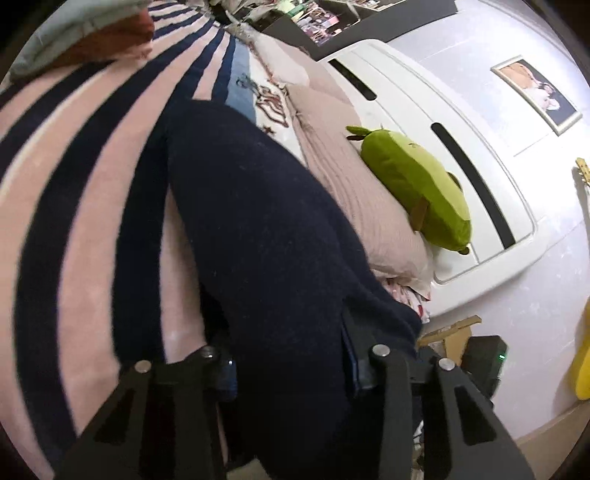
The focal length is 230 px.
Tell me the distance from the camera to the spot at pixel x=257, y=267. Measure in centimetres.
In this image, the depth of the spot at pixel x=257, y=267 is roughly 10.1 cm.

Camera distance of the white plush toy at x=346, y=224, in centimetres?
This photo doesn't show any white plush toy.

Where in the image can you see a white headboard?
x=443, y=122

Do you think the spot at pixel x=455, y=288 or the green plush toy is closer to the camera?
When the spot at pixel x=455, y=288 and the green plush toy are compared by distance to the camera, the closer is the green plush toy.

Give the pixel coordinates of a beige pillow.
x=354, y=192

